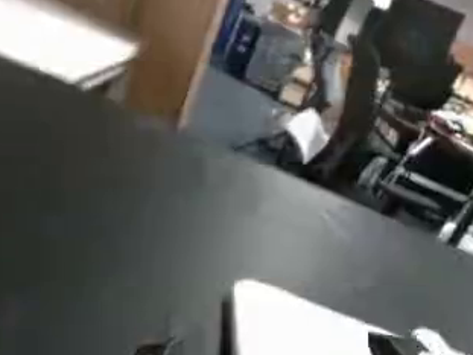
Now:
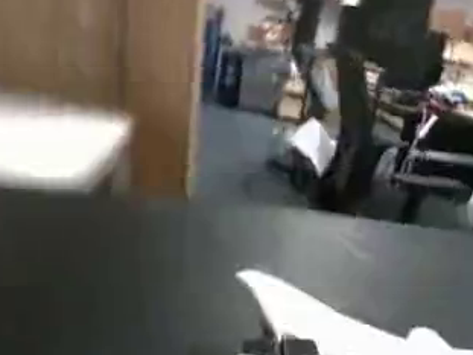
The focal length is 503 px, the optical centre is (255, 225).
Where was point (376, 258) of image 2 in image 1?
[353, 240]
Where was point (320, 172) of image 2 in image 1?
[306, 160]
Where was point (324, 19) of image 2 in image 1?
[351, 14]
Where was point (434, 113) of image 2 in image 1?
[430, 135]
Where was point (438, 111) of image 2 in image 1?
[435, 134]
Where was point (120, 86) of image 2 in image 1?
[135, 11]
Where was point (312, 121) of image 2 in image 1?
[311, 112]
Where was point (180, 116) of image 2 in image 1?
[189, 57]
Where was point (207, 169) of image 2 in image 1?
[195, 129]
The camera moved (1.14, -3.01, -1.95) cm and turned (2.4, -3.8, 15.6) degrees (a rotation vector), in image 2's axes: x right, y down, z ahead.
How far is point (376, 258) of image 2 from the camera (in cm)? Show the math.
In image 1: (353, 240)
Lens distortion: small
With the camera's turn undone = (353, 240) rotated by (-2.4, 3.8, -15.6) degrees = (391, 229)
Disparity in y = 229 - 258 = -29 px
Pixels from centre = 229 - 225 = 4 px
Depth = (focal length * move down - pixels from centre * move ahead) / disparity = (503 * (-3.01) - 4 * (-1.95)) / (-29) = (-1514.03 - (-7.8)) / (-29) = -1506.23 / (-29) = 51.9 cm
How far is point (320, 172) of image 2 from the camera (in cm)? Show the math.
In image 1: (306, 160)
Lens distortion: small
With the camera's turn undone = (306, 160) rotated by (-2.4, 3.8, -15.6) degrees = (323, 165)
Disparity in y = 165 - 172 = -7 px, too small to triangulate
Estimated depth: about 370.6 cm
